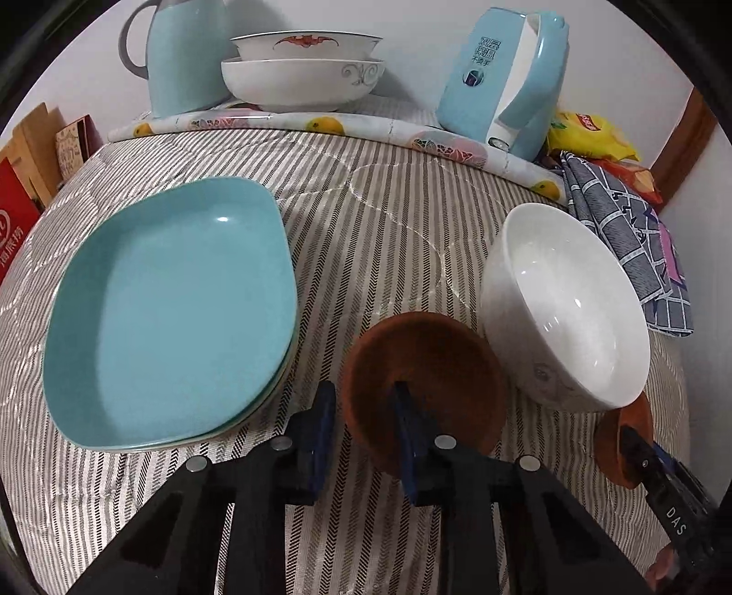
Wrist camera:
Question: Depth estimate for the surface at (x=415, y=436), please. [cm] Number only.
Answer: 8.1

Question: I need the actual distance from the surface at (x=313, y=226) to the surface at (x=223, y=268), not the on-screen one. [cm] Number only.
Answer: 6.6

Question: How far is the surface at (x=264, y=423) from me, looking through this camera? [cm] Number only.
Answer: 11.7

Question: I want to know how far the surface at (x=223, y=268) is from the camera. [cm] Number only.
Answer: 13.6

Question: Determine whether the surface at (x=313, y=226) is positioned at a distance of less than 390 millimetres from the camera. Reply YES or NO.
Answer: YES

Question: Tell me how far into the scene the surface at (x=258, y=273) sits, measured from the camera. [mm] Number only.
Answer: 134

